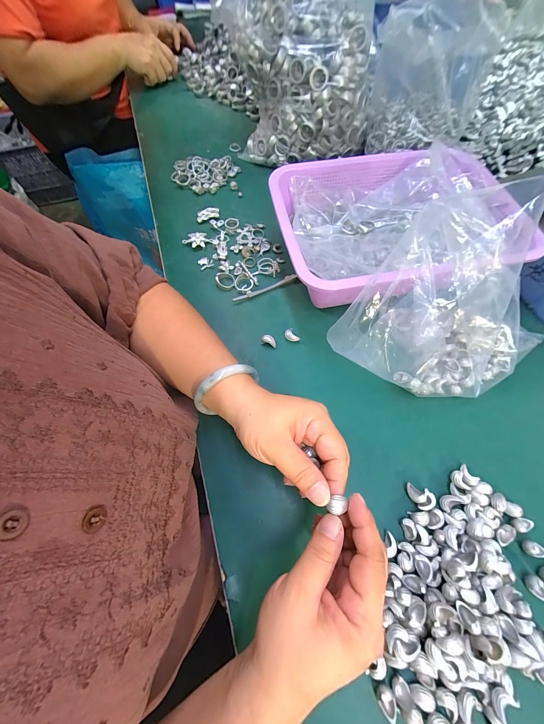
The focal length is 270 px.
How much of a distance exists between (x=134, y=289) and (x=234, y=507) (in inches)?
9.42

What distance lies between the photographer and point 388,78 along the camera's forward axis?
44.0cm

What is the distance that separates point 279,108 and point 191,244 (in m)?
0.260

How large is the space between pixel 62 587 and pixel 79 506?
36 millimetres

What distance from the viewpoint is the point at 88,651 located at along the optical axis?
13.4cm

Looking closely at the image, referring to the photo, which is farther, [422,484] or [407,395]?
[407,395]

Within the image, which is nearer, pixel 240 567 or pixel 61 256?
pixel 61 256

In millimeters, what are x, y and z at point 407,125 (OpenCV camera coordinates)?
(213, -372, 428)

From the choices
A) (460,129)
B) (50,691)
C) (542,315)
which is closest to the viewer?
(50,691)

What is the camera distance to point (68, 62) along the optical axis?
528 millimetres

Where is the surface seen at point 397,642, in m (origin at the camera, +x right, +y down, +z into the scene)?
(0.098, 0.220, 0.213)

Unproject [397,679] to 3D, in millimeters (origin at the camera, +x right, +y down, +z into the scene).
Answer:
(97, 246, 211)

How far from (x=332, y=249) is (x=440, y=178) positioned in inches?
6.33

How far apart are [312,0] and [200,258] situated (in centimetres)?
35.0

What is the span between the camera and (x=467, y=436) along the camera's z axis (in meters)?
0.299

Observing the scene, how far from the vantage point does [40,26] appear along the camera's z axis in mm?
508

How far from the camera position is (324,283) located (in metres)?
0.287

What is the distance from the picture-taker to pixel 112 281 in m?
0.249

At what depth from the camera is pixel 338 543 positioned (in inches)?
7.24

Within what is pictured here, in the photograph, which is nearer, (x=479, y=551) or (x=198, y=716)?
(x=198, y=716)

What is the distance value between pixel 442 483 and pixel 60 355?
0.347 meters

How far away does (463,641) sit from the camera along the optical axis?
0.684 ft

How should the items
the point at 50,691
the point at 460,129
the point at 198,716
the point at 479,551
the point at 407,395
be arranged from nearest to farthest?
the point at 50,691 → the point at 198,716 → the point at 479,551 → the point at 407,395 → the point at 460,129
